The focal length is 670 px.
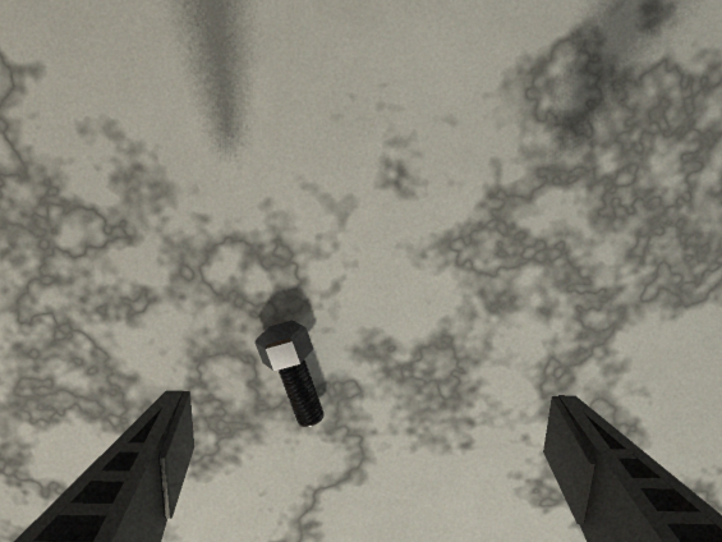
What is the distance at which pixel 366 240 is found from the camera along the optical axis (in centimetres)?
21.8

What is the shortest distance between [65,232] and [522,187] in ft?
0.483

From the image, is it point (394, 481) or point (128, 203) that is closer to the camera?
point (128, 203)

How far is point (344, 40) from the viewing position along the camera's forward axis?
0.642 ft

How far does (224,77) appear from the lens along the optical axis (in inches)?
7.76

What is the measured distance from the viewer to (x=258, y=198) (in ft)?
0.691

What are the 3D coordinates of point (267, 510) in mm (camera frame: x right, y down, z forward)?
(-36, 92, 254)

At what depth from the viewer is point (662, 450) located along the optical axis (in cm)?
25.3

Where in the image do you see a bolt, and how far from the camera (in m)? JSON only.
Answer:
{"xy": [288, 358], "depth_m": 0.214}

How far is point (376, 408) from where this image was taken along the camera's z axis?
24.0 centimetres

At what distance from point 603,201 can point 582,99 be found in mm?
34

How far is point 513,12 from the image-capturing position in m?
0.196

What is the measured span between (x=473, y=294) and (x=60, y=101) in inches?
5.69

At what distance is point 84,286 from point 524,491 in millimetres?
177

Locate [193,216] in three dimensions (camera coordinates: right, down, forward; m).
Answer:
(-0.054, -0.017, 0.212)

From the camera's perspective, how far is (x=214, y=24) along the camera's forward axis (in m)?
0.192
